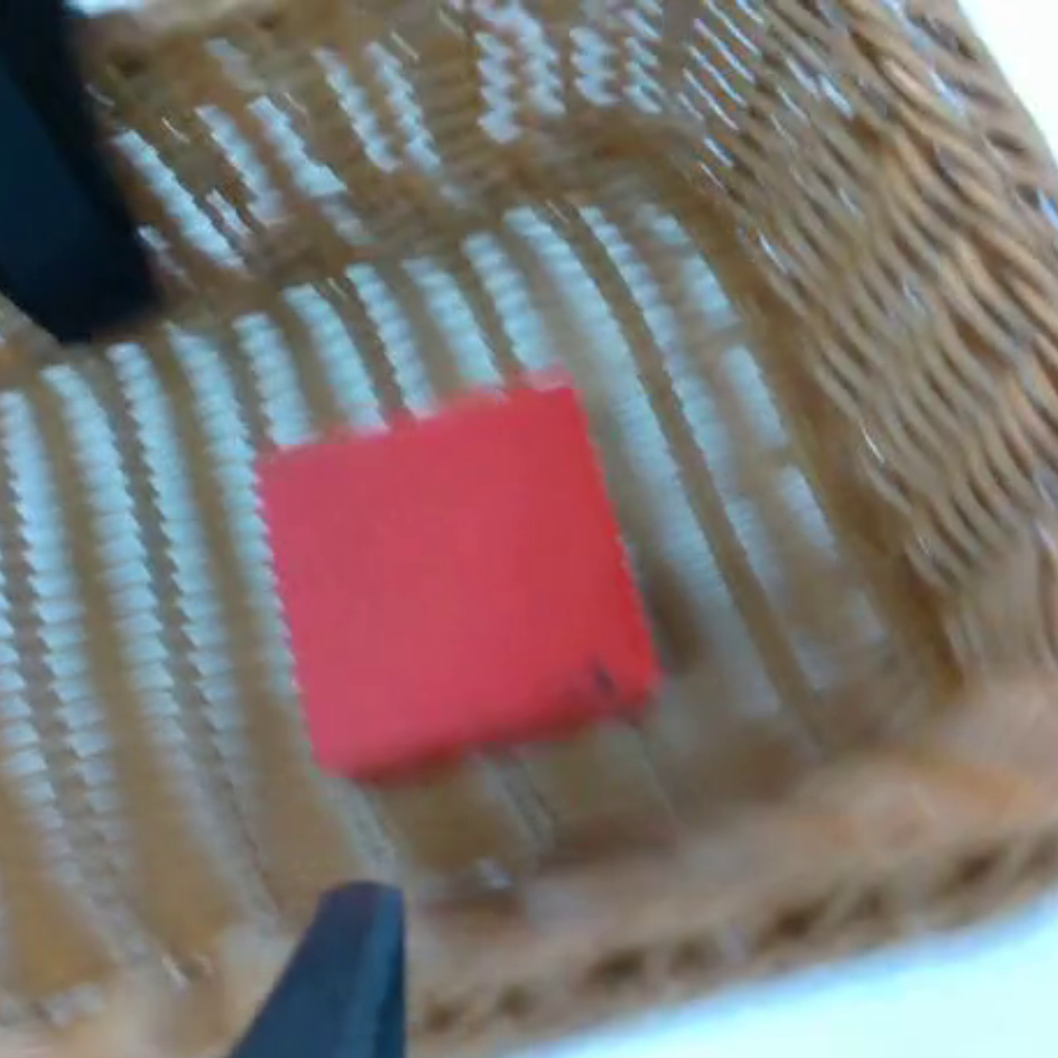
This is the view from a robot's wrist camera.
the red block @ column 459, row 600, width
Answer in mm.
Maybe 52 millimetres.
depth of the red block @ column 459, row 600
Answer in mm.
Looks like 211 millimetres.
